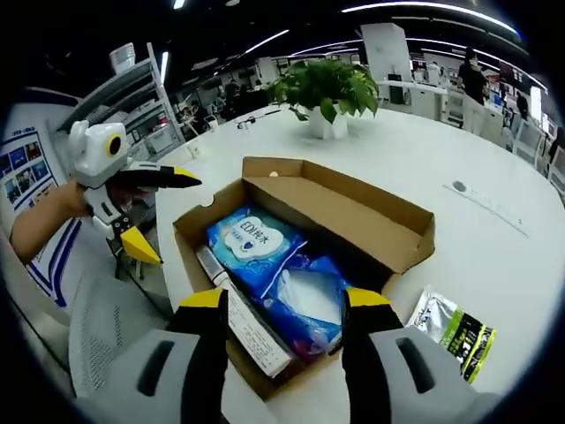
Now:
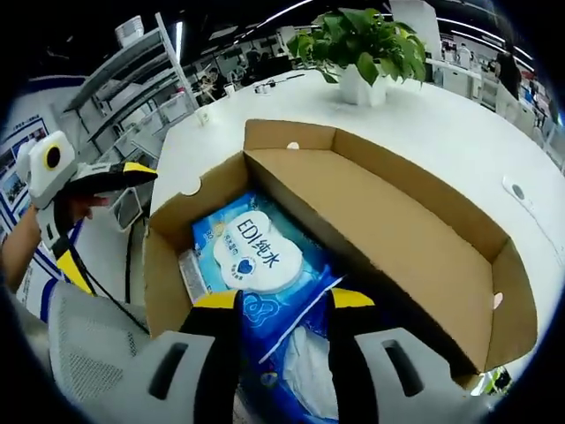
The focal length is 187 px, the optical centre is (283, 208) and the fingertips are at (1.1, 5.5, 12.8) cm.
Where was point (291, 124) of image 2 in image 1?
[273, 159]
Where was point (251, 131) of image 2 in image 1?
[247, 164]
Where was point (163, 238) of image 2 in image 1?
[185, 238]
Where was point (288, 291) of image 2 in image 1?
[275, 255]
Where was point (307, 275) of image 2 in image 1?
[287, 246]
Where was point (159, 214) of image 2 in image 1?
[183, 220]
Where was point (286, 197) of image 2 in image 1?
[273, 205]
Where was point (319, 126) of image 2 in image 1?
[292, 160]
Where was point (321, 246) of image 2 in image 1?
[295, 228]
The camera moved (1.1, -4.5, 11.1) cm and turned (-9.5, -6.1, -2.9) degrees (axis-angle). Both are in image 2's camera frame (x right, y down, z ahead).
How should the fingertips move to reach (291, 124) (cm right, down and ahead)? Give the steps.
Match in image 1: (273, 159)
Lens distortion: small
Without the rotation = (273, 159) rotated by (9.5, 6.1, 2.9) degrees = (296, 124)
Parallax in x = 296 - 291 = 5 px, too small to triangulate
Depth ~ 23.0 cm
Right of the camera ~ 1.1 cm
Down from the camera ~ -11.3 cm
Offset = (right, down, depth) - fingertips = (1.1, -11.3, 23.0) - (1.1, 5.5, 12.8) = (0.0, -16.8, 10.2) cm
Would closing now pinch that exact spot? no
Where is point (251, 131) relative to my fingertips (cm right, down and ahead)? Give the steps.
Match in image 1: (247, 164)
Lens distortion: small
Without the rotation = (247, 164) rotated by (9.5, 6.1, 2.9) degrees = (269, 129)
Parallax in x = 269 - 251 = 18 px
Pixels from centre = 269 - 283 = -14 px
Depth = (focal length * move right - pixels from centre * move ahead) / parallax = (187 * 1.1 - (-14) * 11.1) / 18 = (205.7 - (-155.4)) / 18 = 361.1 / 18 = 20.1 cm
Right of the camera ~ -3.8 cm
Down from the camera ~ -9.0 cm
Offset = (right, down, depth) - fingertips = (-3.8, -9.0, 20.1) - (1.1, 5.5, 12.8) = (-4.9, -14.5, 7.3) cm
Would closing now pinch that exact spot? no
